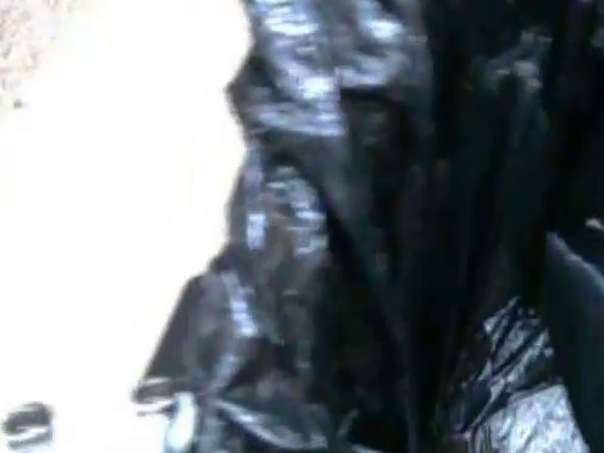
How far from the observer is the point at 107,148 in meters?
0.38

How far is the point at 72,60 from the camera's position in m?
0.40

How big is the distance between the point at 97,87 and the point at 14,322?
0.387 ft

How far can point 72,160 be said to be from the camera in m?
0.37

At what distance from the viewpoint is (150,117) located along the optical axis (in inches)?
14.96

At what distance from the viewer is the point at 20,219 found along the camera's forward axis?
14.37 inches

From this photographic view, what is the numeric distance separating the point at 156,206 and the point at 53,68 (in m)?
0.10

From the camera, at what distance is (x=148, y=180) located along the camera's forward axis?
1.200 feet

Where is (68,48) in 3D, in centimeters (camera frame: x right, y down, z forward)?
(-14.5, -8.4, 40.0)

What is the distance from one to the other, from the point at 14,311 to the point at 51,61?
0.406 feet

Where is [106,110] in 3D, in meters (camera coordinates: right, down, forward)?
(-0.117, -0.052, 0.383)

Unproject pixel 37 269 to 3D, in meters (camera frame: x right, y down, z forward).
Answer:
(-0.148, 0.019, 0.354)

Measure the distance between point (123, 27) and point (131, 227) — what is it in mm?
107

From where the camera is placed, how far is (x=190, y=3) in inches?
15.99

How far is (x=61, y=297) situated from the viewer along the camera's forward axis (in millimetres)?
347

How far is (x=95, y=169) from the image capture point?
14.62 inches
